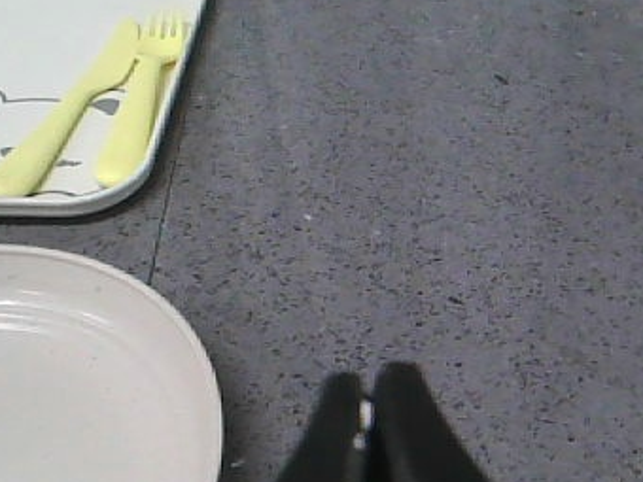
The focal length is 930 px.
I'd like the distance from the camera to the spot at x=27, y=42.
Estimated at 531 mm.

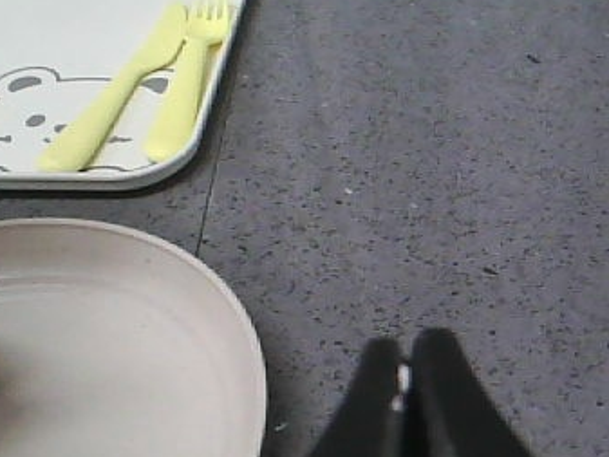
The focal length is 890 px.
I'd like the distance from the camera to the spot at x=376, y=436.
Estimated at 88 mm.

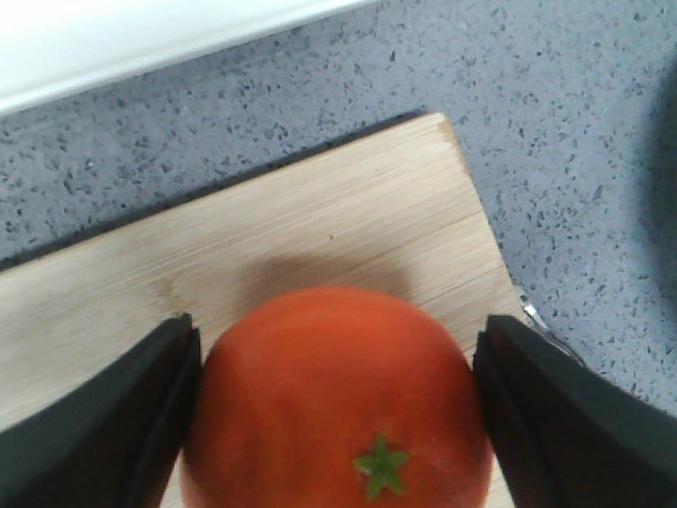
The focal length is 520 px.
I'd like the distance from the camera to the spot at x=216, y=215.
Estimated at 147 mm.

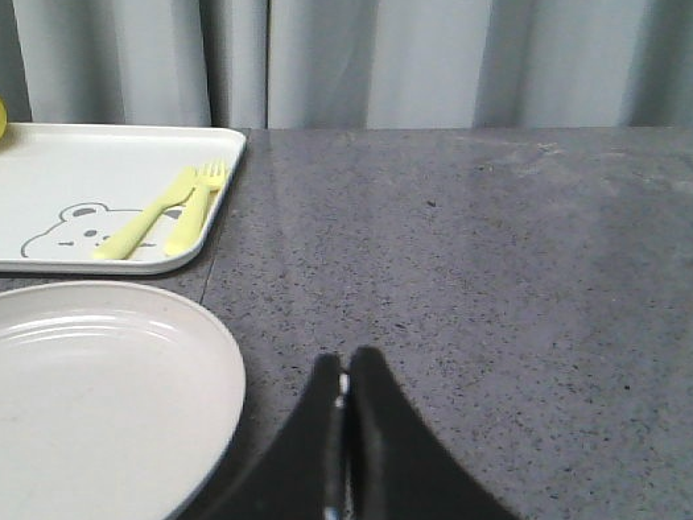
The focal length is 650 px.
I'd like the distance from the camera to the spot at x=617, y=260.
Estimated at 464 mm.

